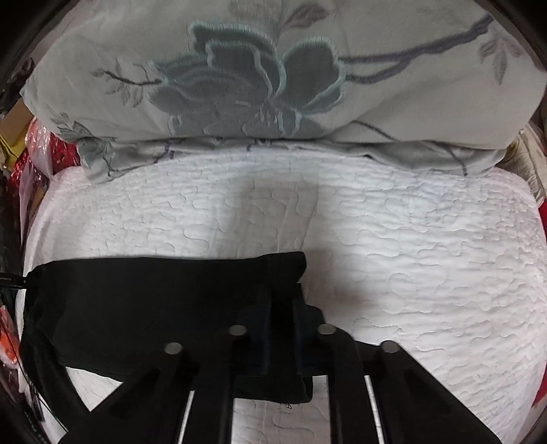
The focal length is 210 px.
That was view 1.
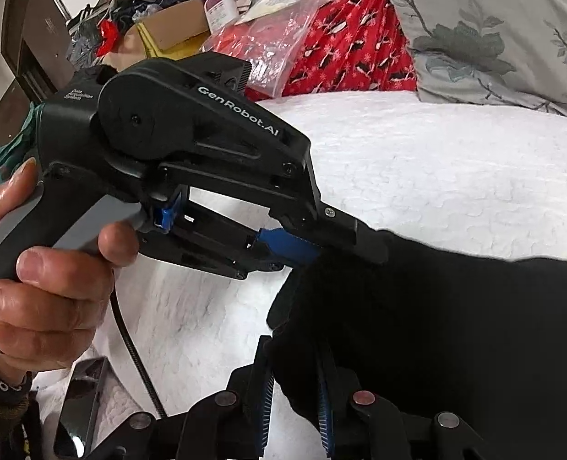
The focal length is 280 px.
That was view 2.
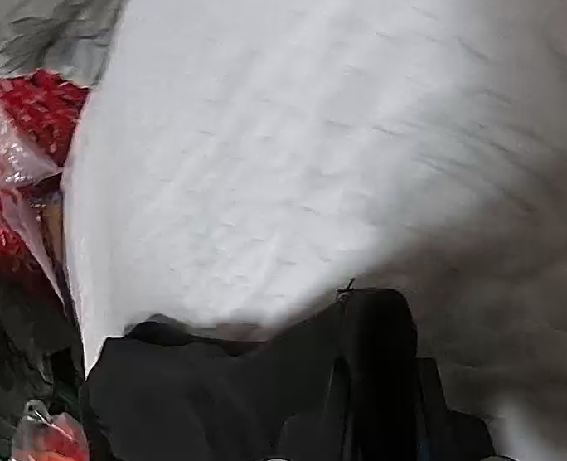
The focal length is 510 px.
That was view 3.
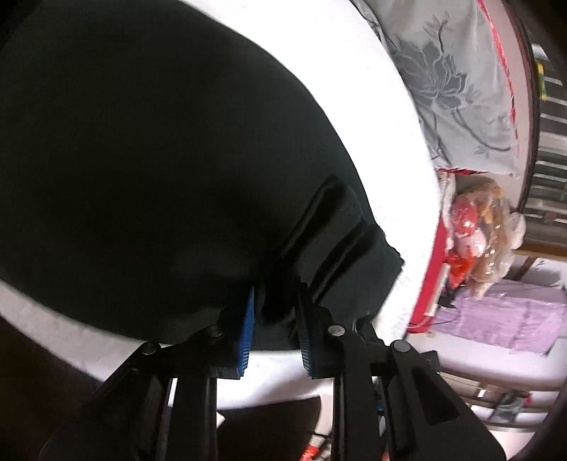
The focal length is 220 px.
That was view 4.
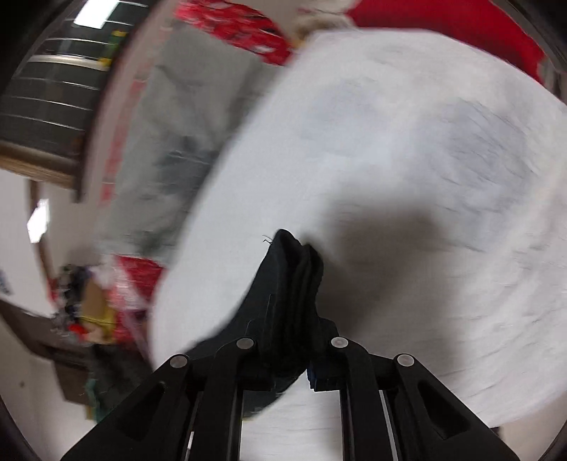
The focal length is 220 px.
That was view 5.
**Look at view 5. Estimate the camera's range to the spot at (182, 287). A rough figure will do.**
About 0.42 m

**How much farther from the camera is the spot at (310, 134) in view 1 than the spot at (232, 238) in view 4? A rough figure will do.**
0.06 m

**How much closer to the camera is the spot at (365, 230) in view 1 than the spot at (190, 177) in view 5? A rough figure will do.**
0.29 m

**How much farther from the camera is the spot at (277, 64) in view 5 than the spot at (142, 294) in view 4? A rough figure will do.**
0.26 m

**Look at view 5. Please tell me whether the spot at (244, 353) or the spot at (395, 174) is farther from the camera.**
The spot at (395, 174)

